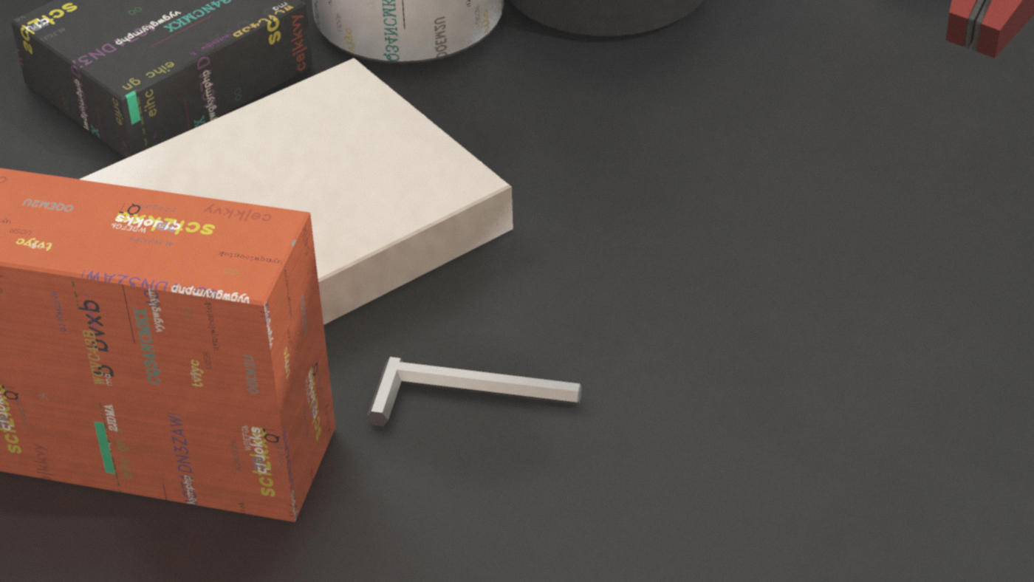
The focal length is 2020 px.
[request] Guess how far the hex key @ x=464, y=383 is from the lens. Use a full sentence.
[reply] The range from the camera to the hex key @ x=464, y=383 is 0.633 m.
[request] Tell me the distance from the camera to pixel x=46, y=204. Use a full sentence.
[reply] By my estimate, pixel x=46, y=204 is 0.571 m from the camera.
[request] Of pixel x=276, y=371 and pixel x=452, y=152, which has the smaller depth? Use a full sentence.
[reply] Of pixel x=276, y=371 and pixel x=452, y=152, the lower depth value goes to pixel x=276, y=371.
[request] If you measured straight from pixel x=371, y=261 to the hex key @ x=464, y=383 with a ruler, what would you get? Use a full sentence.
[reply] The Euclidean distance from pixel x=371, y=261 to the hex key @ x=464, y=383 measures 0.055 m.
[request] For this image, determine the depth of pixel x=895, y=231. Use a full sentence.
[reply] The range from the camera to pixel x=895, y=231 is 0.690 m.
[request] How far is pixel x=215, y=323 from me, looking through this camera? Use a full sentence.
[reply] From the viewpoint of this photo, pixel x=215, y=323 is 0.548 m away.
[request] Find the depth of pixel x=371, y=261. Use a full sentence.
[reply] The camera is separated from pixel x=371, y=261 by 0.658 m.
